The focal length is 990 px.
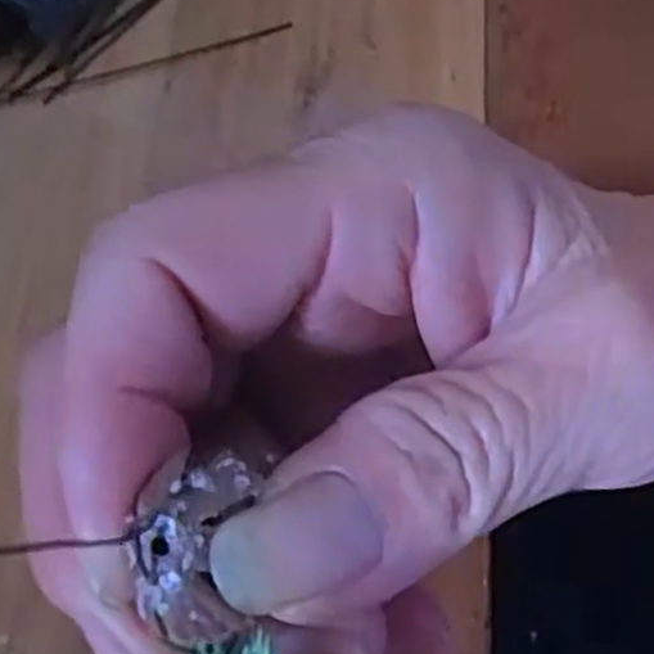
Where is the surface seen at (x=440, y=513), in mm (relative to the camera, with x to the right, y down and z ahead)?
(14, 23, 125)

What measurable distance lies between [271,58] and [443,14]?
55 millimetres

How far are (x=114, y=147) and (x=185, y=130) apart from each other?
1.9 centimetres

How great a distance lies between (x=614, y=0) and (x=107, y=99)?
339 millimetres

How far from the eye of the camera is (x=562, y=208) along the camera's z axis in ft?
0.462

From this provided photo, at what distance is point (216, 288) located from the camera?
0.128 meters

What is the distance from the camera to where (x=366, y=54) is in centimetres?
28.5

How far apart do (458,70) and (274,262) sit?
0.562ft

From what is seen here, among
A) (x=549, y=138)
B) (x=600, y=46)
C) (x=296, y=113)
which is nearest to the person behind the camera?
(x=296, y=113)

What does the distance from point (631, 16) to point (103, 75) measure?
34.6cm

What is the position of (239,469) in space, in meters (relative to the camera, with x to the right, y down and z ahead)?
(-0.010, 0.017, 0.120)

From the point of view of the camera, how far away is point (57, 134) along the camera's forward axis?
10.63 inches

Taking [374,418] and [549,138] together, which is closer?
[374,418]

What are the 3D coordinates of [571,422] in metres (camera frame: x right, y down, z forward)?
(0.032, 0.012, 0.128)

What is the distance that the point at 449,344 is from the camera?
14.2 centimetres

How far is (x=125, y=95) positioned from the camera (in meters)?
0.275

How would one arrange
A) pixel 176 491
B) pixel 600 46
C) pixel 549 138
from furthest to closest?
pixel 549 138, pixel 600 46, pixel 176 491

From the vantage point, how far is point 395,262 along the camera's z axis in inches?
5.30

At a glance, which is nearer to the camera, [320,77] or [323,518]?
[323,518]

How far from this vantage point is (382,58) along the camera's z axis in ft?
0.935

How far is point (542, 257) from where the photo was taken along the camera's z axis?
0.140 metres

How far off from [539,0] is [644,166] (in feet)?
0.477

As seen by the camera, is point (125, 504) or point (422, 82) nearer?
point (125, 504)
